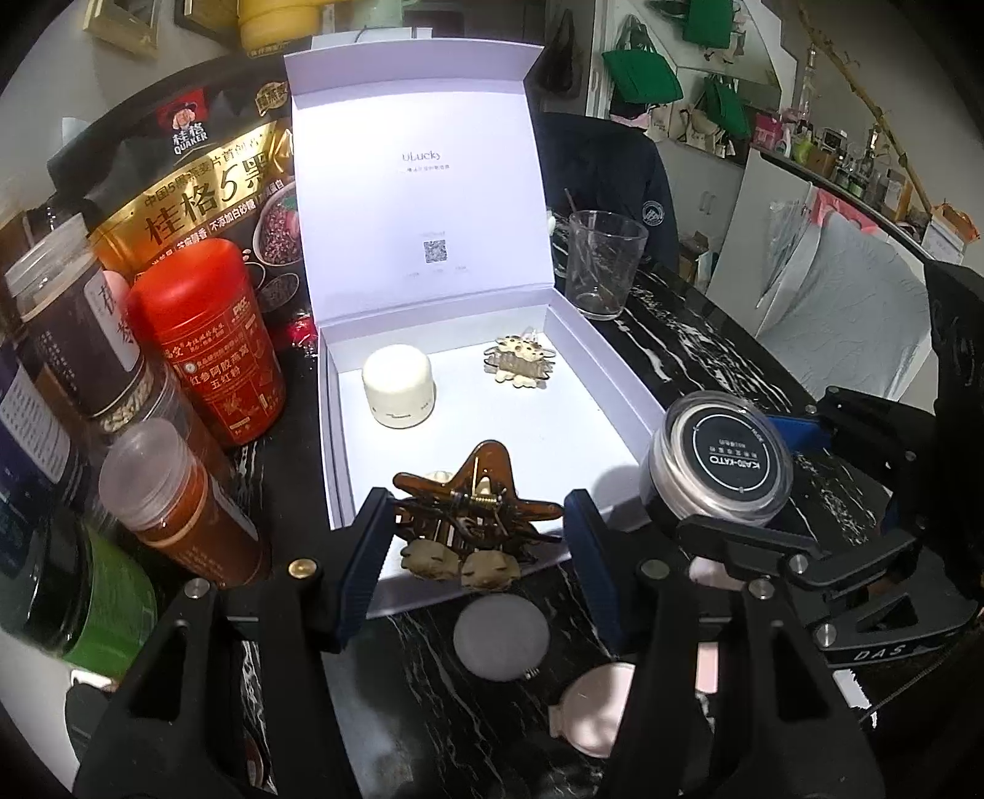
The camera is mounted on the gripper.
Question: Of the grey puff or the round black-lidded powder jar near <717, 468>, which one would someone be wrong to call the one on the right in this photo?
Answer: the grey puff

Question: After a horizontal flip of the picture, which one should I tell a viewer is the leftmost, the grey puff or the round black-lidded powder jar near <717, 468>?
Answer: the round black-lidded powder jar

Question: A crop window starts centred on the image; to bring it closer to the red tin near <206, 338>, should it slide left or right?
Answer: left

